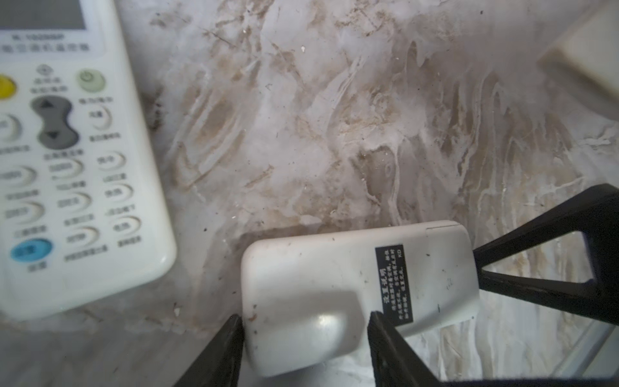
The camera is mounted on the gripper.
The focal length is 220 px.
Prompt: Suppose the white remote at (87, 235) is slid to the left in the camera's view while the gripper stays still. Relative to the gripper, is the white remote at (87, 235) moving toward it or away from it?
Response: away from it

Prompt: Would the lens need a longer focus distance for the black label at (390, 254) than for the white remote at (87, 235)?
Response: yes

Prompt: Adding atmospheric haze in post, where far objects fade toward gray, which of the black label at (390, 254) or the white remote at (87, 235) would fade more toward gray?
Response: the black label

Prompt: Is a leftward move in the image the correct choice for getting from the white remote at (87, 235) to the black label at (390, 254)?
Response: no

